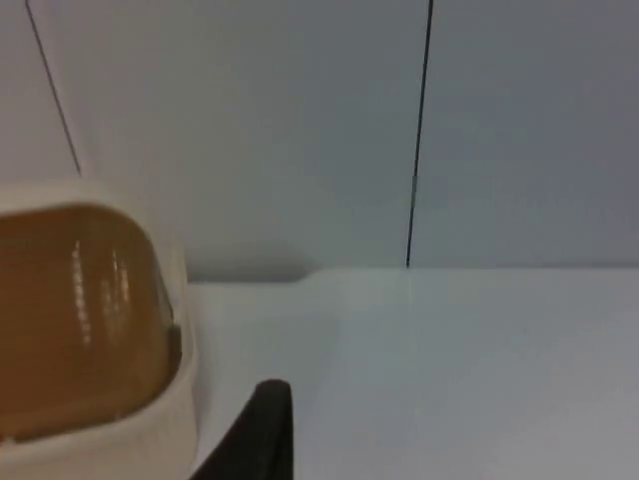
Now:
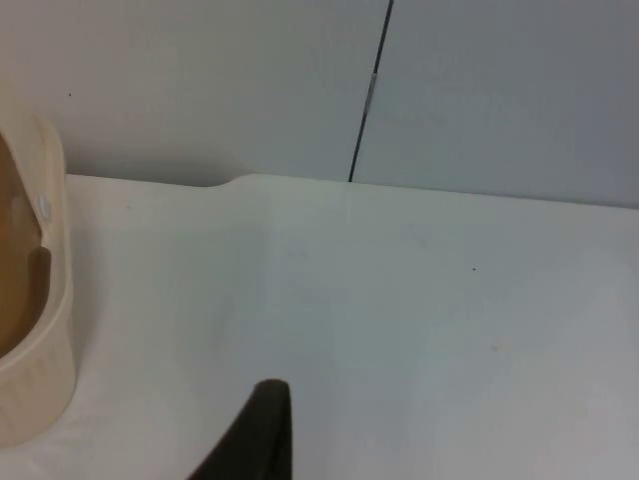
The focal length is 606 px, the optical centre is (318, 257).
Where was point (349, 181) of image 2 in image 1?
[407, 266]
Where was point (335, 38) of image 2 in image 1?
[379, 152]
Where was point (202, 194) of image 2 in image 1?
[284, 289]
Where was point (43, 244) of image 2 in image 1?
[175, 320]
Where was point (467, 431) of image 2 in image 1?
[534, 465]
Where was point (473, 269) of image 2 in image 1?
[525, 329]
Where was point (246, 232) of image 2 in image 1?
[323, 315]
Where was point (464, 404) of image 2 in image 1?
[529, 442]
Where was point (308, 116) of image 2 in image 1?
[364, 216]
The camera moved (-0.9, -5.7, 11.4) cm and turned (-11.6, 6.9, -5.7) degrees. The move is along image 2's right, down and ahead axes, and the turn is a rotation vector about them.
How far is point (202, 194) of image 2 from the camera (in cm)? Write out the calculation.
Same point in image 1: (284, 289)
Lens distortion: small
Corrected for the turn = (284, 289) rotated by (11.6, -6.9, 5.7) degrees = (212, 158)
Disparity in y = 158 - 194 = -36 px
Pixels from centre = 158 - 257 = -99 px
Depth = (focal length * move down - pixels from centre * move ahead) / disparity = (606 * (-5.7) - (-99) * 11.4) / (-36) = (-3454.2 - (-1128.6)) / (-36) = -2325.6 / (-36) = 64.6 cm
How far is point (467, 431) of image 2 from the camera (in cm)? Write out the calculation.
Same point in image 1: (534, 465)
Lens distortion: small
Corrected for the turn = (534, 465) rotated by (11.6, -6.9, 5.7) degrees = (433, 346)
Disparity in y = 346 - 431 = -85 px
Pixels from centre = 346 - 257 = 89 px
Depth = (focal length * move down - pixels from centre * move ahead) / disparity = (606 * (-5.7) - 89 * 11.4) / (-85) = (-3454.2 - 1014.6) / (-85) = -4468.8 / (-85) = 52.6 cm
